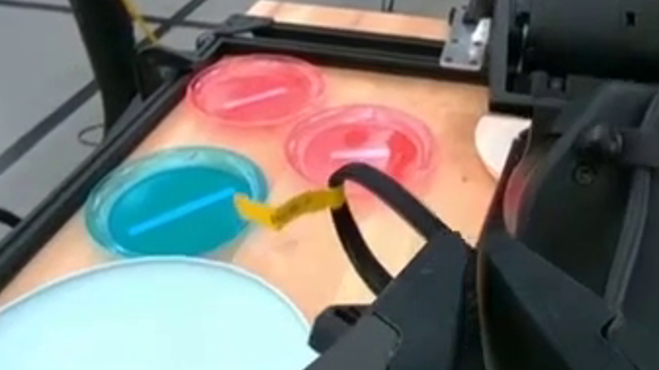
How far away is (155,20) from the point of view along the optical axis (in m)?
2.96

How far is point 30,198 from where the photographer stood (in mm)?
1999

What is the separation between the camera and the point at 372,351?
0.07m

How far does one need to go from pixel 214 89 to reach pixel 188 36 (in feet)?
7.24

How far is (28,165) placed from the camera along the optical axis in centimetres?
213.2

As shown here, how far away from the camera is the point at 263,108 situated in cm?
71.4

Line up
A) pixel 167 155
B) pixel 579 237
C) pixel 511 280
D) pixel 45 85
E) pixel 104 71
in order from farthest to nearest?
pixel 45 85
pixel 104 71
pixel 167 155
pixel 579 237
pixel 511 280

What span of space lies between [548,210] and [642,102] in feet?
0.14

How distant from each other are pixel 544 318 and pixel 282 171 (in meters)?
0.56

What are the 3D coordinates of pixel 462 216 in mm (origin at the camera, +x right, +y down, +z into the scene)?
(121, 28, 567)

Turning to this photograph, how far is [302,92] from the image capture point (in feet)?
2.42

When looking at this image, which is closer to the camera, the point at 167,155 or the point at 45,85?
the point at 167,155

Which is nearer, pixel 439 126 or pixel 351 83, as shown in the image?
pixel 439 126

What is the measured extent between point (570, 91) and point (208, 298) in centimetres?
35.2

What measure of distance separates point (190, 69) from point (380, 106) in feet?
0.76

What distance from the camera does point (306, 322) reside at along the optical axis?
0.46m

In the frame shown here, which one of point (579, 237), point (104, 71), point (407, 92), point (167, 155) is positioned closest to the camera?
point (579, 237)

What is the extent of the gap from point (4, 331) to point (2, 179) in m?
1.79

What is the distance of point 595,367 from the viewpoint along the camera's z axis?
0.06 metres

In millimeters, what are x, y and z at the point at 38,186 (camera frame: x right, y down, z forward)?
(-874, 3, 2040)

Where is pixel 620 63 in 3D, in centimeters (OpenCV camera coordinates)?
(11.1, -4.6, 22.7)

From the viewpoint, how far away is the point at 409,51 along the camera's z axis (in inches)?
31.26

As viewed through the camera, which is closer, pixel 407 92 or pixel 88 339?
pixel 88 339
